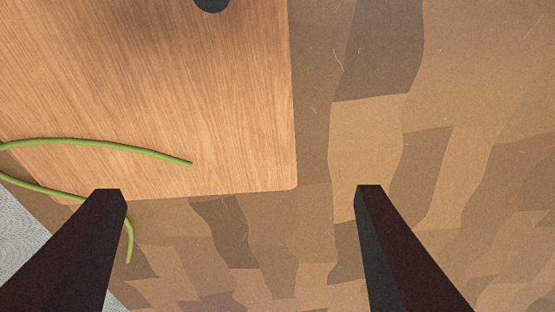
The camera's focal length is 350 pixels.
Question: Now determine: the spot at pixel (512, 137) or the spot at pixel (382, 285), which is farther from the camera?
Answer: the spot at pixel (512, 137)

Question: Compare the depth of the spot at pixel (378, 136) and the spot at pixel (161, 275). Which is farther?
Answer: the spot at pixel (161, 275)

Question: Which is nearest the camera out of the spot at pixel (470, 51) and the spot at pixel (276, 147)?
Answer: the spot at pixel (470, 51)

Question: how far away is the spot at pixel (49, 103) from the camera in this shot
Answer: 0.265 meters

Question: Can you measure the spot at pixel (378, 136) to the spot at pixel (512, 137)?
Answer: 0.119 meters

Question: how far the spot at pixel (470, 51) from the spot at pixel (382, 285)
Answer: 0.219 meters

